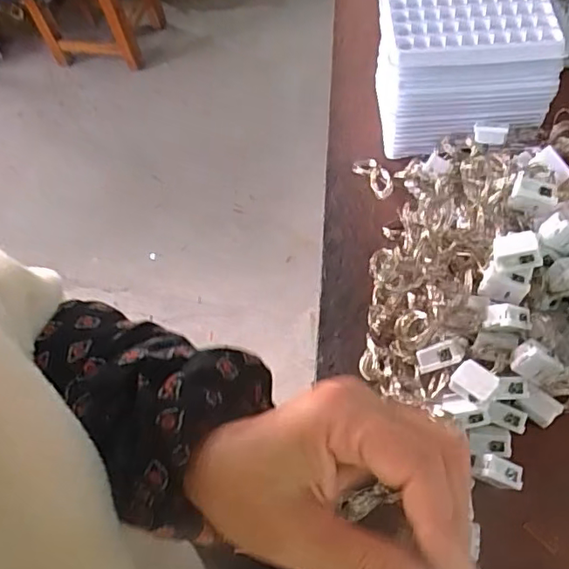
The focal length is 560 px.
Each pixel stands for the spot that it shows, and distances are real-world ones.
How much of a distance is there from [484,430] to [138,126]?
61.50 inches

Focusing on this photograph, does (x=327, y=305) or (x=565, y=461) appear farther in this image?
(x=327, y=305)

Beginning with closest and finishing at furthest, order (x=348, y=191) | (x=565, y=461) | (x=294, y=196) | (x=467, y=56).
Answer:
(x=565, y=461)
(x=467, y=56)
(x=348, y=191)
(x=294, y=196)

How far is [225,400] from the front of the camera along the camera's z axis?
0.264 metres

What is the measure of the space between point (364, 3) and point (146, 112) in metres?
1.207

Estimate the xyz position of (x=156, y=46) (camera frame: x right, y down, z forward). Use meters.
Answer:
(-0.378, -0.751, 1.935)

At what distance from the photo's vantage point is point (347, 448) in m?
0.205

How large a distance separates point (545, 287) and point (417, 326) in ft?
0.274

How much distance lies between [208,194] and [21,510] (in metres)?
1.339

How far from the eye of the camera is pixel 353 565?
0.653ft

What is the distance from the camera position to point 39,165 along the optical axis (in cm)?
166.8

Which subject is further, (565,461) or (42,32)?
(42,32)

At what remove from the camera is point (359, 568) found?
0.199 meters

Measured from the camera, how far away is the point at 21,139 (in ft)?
5.727

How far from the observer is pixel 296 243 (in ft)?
4.498

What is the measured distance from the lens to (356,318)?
39.2 cm

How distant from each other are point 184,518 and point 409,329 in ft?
0.558

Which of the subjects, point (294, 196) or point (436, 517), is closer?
point (436, 517)

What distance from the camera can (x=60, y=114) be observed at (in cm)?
177.4

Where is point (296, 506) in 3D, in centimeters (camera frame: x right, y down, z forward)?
(0.6, 8.5, 20.8)

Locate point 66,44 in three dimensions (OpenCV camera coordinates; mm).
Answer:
(-622, -710, 1866)

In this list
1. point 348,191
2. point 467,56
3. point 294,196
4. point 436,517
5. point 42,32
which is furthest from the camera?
point 42,32

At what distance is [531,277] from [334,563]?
20.6cm
